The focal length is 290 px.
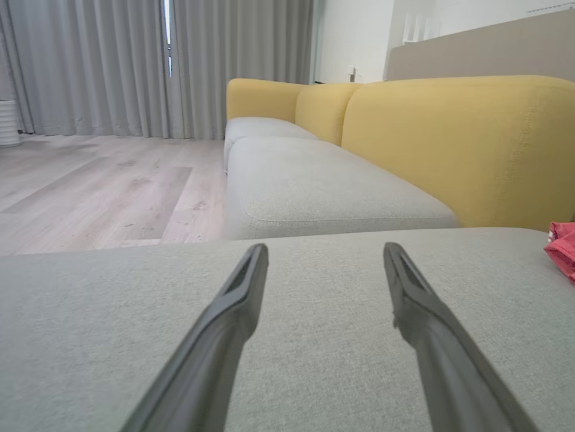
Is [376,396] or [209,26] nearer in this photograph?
[376,396]

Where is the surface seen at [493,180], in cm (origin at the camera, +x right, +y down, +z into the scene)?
(49.0, -8.6, 64.2)

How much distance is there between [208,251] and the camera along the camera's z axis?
0.378 metres

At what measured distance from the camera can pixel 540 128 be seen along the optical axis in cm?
56.9

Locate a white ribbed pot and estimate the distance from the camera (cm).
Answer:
[0,123], 246.7 cm

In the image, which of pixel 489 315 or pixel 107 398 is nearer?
pixel 107 398

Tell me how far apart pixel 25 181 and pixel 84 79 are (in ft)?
6.110

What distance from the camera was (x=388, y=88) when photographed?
1178mm

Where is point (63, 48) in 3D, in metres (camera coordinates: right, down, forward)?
(-2.126, -1.593, 2.994)

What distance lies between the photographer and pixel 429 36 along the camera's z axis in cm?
162.2

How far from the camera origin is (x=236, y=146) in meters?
1.363

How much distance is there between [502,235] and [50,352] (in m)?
0.612

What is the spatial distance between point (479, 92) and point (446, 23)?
118.2 cm

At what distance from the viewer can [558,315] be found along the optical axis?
25.7cm

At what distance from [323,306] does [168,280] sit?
0.522 ft

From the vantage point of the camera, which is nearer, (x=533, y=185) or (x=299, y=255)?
(x=299, y=255)

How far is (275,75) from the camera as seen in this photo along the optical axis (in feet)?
11.044

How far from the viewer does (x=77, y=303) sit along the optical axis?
0.273m

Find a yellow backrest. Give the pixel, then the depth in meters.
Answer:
[480,138], 0.673 meters
